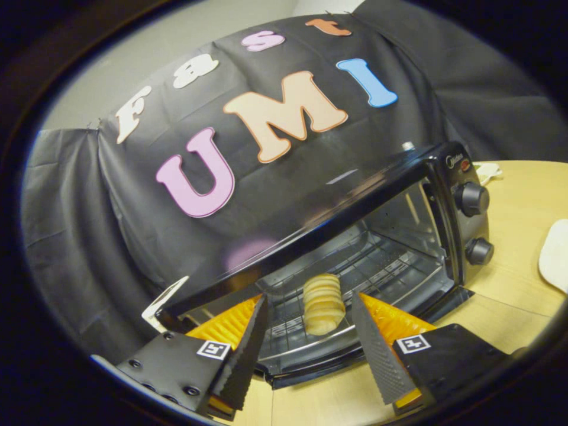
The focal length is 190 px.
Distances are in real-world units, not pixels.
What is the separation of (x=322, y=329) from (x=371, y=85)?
85.8cm

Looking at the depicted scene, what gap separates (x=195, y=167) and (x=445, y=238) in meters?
0.685

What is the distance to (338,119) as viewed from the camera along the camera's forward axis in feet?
1.858

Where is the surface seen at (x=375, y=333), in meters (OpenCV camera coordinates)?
(0.044, 0.071, 0.072)

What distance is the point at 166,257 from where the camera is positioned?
66.9 cm

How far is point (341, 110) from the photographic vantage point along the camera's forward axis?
0.560 m

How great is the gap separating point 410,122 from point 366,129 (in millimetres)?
222

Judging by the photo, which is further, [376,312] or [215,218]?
[215,218]

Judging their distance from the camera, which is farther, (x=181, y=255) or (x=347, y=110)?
(x=181, y=255)

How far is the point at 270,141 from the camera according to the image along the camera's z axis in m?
0.578

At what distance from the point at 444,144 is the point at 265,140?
53.3 centimetres

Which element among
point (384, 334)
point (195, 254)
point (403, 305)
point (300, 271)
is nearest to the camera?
point (384, 334)

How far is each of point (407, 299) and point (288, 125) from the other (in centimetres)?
61.1

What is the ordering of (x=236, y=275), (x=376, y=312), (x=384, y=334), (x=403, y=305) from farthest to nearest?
1. (x=403, y=305)
2. (x=236, y=275)
3. (x=376, y=312)
4. (x=384, y=334)

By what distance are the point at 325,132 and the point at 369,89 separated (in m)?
0.305

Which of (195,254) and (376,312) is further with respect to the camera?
(195,254)

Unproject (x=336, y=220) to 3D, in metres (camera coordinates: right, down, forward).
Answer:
(0.033, 0.006, 0.120)

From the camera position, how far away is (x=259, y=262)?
120 millimetres

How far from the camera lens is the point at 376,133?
57.6 centimetres

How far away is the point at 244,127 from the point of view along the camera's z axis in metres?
0.569

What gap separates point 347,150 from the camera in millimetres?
586

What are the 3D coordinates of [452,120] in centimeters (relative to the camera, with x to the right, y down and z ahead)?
(79.9, -54.7, 56.4)

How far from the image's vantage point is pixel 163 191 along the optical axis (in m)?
0.624
